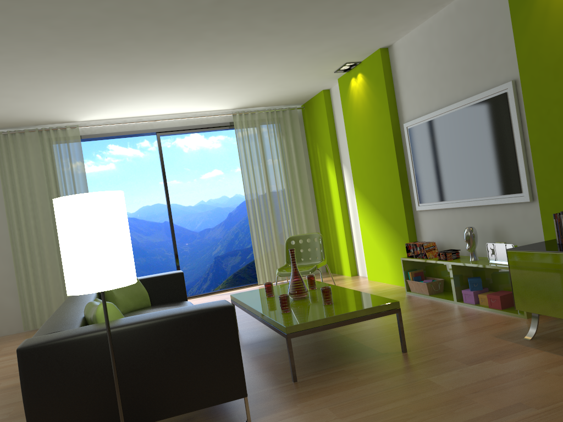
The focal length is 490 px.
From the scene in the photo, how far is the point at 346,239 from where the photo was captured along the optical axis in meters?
6.80

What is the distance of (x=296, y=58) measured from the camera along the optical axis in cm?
518

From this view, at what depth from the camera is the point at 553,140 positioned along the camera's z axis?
3.36 m

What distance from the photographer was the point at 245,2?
143 inches

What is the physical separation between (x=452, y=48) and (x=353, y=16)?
931 mm

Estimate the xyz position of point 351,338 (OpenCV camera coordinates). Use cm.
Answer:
(54, 99, 376)

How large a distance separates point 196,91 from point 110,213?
4.19 meters

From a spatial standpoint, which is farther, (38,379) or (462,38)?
(462,38)

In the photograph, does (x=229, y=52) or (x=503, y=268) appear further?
(x=229, y=52)

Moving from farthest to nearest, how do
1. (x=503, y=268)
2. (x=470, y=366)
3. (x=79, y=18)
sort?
(x=503, y=268) > (x=79, y=18) > (x=470, y=366)

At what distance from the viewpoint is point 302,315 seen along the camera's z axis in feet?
10.6

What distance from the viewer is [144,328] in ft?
7.69

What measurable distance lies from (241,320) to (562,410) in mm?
3345

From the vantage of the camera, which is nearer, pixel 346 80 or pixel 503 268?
pixel 503 268

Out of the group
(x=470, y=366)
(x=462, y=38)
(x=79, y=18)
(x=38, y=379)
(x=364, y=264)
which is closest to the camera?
(x=38, y=379)

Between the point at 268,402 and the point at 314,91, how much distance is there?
4932 millimetres

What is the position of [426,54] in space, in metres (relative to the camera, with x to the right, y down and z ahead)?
(1.40, -1.51, 4.69)

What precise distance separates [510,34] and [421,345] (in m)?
2.42

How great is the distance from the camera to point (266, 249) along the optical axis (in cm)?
726

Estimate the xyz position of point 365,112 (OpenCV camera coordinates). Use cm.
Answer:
(100, -116, 575)

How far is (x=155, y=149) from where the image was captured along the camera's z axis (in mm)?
12994

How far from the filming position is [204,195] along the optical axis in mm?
13253

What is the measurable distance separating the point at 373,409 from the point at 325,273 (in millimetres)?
5066
